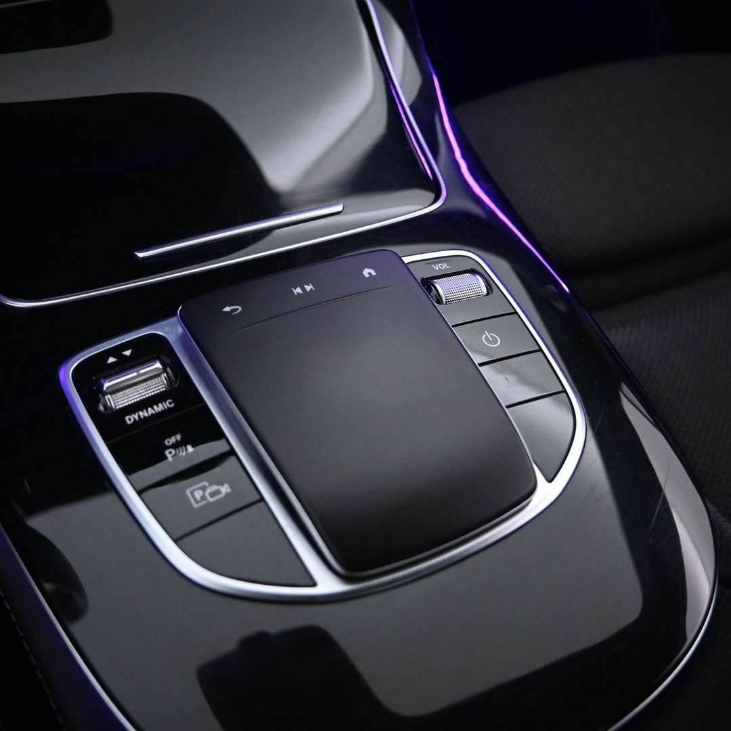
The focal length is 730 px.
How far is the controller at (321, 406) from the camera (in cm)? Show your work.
Opposite edges: (133, 515), (535, 337)
Actual size: about 14.6 cm
Size in the image = sqrt((535 - 133)^2 + (515 - 337)^2) = 440 px
Depth = focal length * actual size / size in the image = 730 * 14.6 / 440 = 24.2 cm
